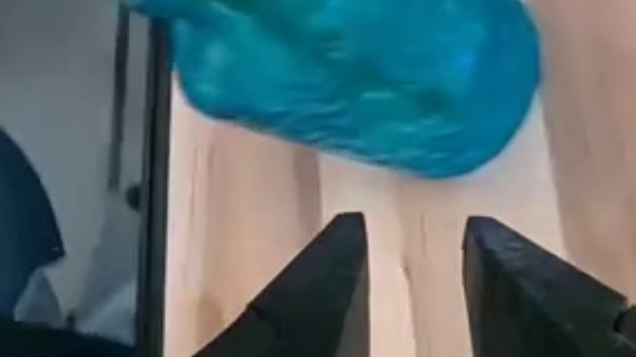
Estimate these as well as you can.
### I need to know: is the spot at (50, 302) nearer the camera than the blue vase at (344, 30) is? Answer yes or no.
No

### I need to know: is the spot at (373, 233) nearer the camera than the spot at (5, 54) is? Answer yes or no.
Yes

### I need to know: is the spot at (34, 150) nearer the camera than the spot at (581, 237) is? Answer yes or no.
No

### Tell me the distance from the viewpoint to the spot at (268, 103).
About 16.9 cm

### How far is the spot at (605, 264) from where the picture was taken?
About 18.2 cm

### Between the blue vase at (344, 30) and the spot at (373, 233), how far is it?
About 9.5 cm

